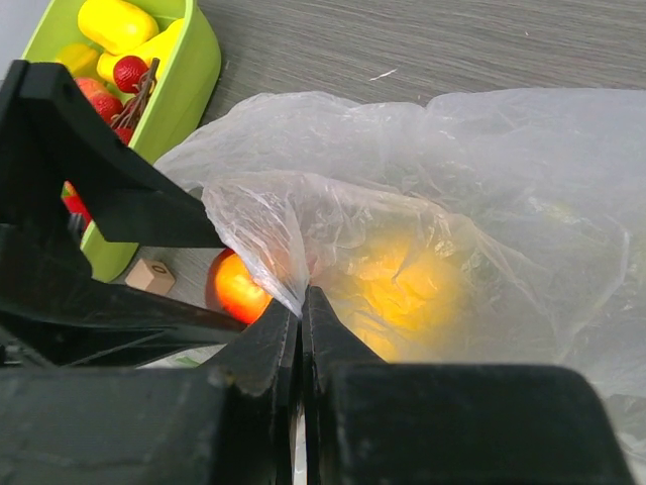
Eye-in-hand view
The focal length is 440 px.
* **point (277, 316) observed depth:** 11.0 centimeters.
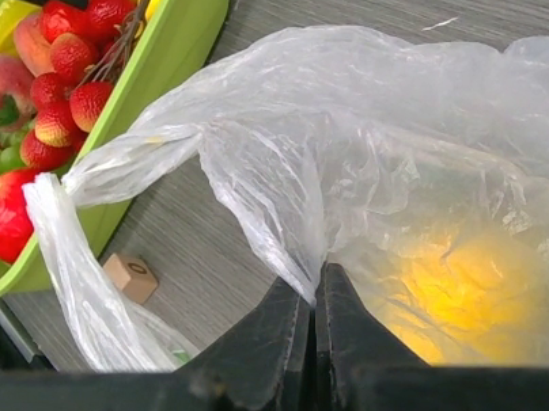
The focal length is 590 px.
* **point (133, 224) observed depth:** 49.0 centimeters.
